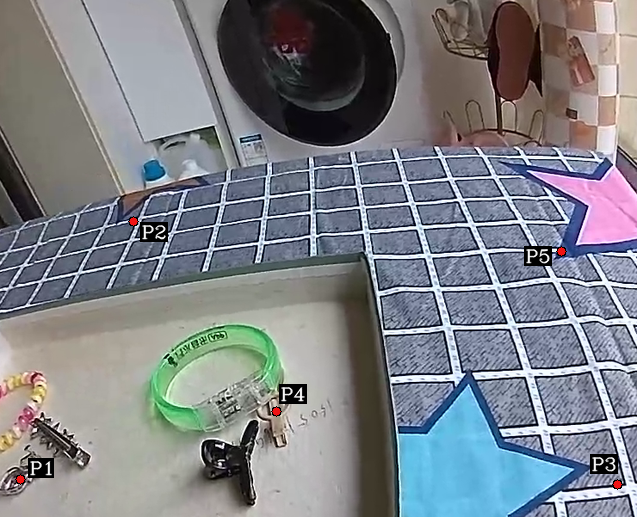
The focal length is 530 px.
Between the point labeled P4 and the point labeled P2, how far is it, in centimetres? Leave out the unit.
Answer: 31.1
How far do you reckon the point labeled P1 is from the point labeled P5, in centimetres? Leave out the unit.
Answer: 40.4
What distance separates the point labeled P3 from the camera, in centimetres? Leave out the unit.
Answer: 21.9
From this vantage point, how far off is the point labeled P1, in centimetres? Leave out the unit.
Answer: 25.4
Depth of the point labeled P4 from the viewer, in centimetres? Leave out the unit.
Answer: 27.6
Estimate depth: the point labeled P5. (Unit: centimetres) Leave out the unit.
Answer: 37.6
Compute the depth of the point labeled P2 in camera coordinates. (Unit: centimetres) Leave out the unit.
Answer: 51.2
